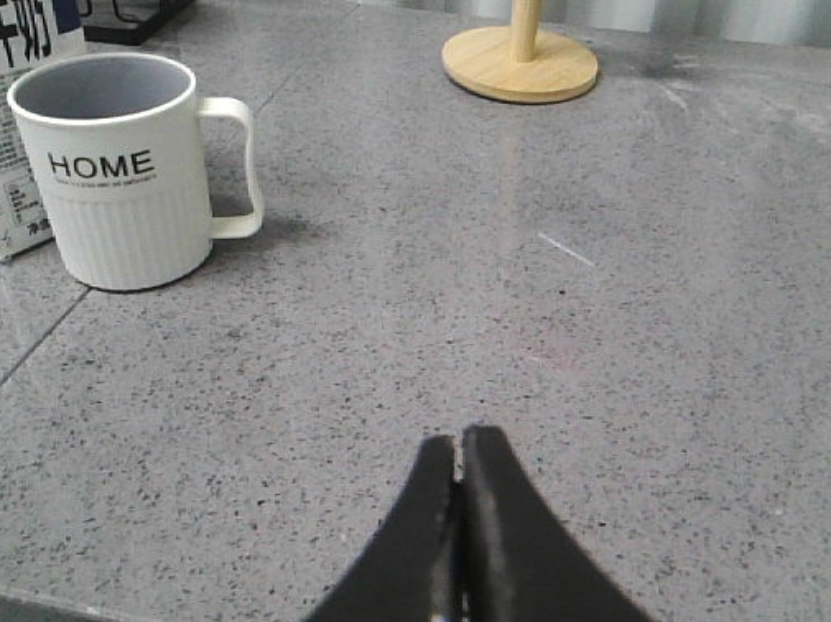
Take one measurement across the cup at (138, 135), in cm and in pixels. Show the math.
Real span ≈ 11.5 cm
Endpoints: (110, 53), (186, 272)
Span in pixels = √((186 - 110)² + (272 - 53)²) = 232 px
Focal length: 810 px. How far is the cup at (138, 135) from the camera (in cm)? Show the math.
Distance from the camera = focal length · real span / span in pixels = 810 · 11.5 / 232 = 40.2 cm
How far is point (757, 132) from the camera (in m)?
0.594
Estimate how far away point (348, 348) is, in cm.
38.6
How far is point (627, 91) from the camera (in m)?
0.645
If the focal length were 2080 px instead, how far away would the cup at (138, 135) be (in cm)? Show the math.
Distance from the camera = focal length · real span / span in pixels = 2080 · 11.5 / 232 = 103.1 cm
